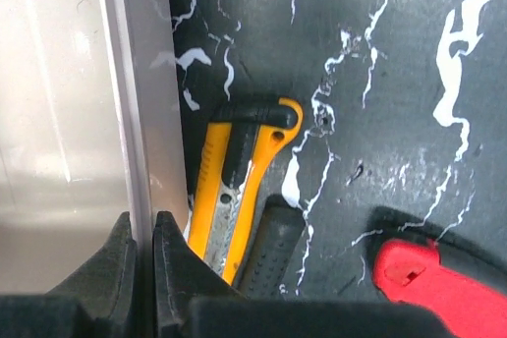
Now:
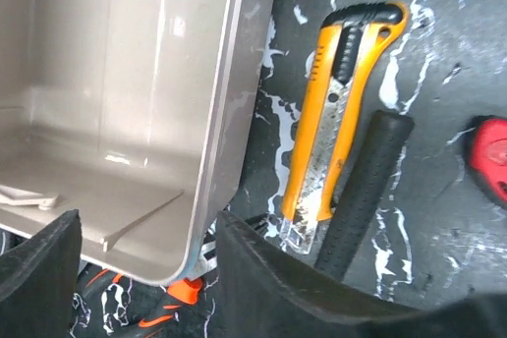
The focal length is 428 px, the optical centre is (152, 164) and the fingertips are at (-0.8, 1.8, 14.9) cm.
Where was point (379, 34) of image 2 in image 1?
[272, 138]
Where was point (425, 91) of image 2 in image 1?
[328, 191]
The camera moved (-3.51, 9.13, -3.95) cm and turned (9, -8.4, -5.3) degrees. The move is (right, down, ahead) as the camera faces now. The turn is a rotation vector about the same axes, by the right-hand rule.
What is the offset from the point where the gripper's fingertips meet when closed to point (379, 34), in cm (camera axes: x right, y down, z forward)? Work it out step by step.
In image 1: (272, 138)
Lens distortion: small
Without the rotation = (272, 138) rotated by (-9, 8.4, 5.3) degrees = (343, 221)
Shift in y = 221 − 34 = 187 px
Pixels from centre = 221 − 164 = 57 px
Depth = (focal length × move down − pixels from centre × move ahead) / shift = (428 × 9.13 − 57 × (-3.95)) / 187 = (3907.64 − (-225.15)) / 187 = 4132.79 / 187 = 22.1 cm
Right of the camera ≈ 11.9 cm
Down from the camera ≈ -6.8 cm
From the fingertips = (right, down, depth) − fingertips = (11.9, -6.8, 22.1) − (-0.8, 1.8, 14.9) = (12.7, -8.6, 7.2) cm
Between the fingers? no
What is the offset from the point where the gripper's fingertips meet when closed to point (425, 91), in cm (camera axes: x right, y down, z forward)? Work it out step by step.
In image 1: (328, 191)
Lens distortion: small
Without the rotation = (328, 191) rotated by (-9, 8.4, 5.3) degrees = (406, 286)
Shift in y = 286 − 91 = 195 px
Pixels from centre = 286 − 164 = 122 px
Depth = (focal length × move down − pixels from centre × move ahead) / shift = (428 × 9.13 − 122 × (-3.95)) / 195 = (3907.64 − (-481.9)) / 195 = 4389.54 / 195 = 22.5 cm
Right of the camera ≈ 14.6 cm
Down from the camera ≈ -3.9 cm
From the fingertips = (right, down, depth) − fingertips = (14.6, -3.9, 22.5) − (-0.8, 1.8, 14.9) = (15.4, -5.7, 7.6) cm
Between the fingers? no
